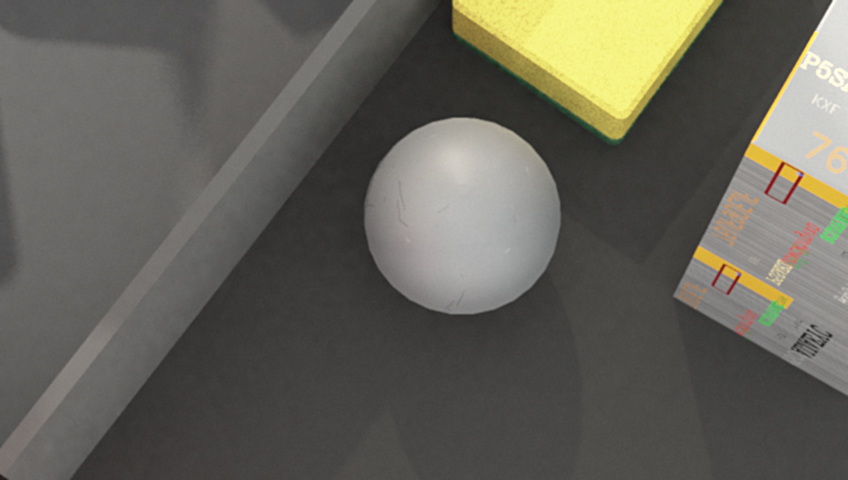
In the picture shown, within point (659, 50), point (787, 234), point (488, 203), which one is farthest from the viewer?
point (659, 50)

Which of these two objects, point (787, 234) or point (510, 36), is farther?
point (510, 36)

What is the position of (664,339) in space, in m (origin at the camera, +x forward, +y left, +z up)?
(0.697, -0.084, -0.035)

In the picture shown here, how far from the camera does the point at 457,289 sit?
2.139 ft

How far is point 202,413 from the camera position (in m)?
0.692

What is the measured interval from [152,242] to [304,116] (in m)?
0.083

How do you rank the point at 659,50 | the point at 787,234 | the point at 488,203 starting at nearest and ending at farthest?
the point at 787,234 < the point at 488,203 < the point at 659,50

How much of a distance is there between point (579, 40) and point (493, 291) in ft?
0.322

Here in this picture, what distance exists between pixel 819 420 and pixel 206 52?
255 mm

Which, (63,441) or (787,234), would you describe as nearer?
(787,234)

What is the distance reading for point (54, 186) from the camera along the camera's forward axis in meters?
0.710

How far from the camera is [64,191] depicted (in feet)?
2.328

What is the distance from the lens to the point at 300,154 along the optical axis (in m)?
0.688

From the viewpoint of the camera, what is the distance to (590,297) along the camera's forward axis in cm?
70.1

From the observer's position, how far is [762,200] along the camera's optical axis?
1.834ft

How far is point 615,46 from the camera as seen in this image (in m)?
0.689

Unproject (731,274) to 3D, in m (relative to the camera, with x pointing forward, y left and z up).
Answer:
(0.638, -0.099, -0.011)

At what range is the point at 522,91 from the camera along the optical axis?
72.1 cm

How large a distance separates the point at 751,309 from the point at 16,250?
0.847ft

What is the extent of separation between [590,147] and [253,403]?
0.497 feet

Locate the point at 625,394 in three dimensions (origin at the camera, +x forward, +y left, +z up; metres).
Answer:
(0.692, -0.070, -0.054)

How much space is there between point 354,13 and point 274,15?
0.083 meters
